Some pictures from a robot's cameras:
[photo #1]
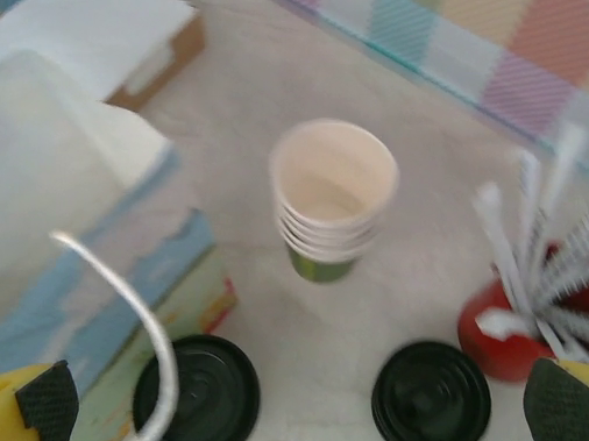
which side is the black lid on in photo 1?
right
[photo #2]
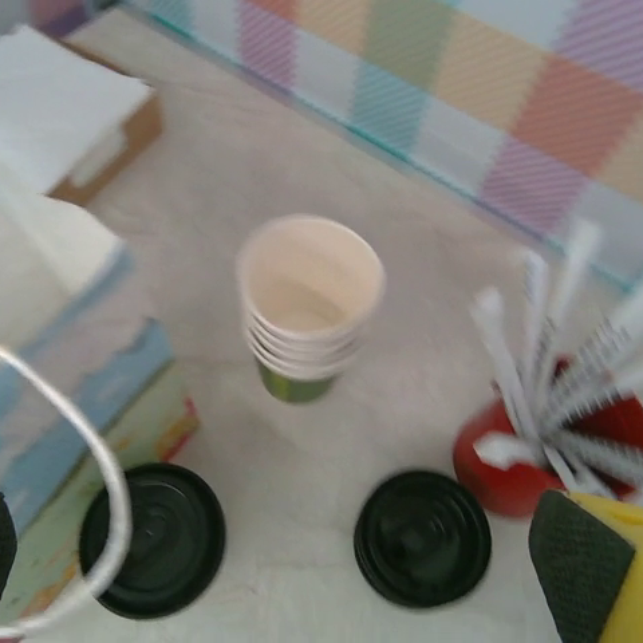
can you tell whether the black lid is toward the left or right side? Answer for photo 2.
right
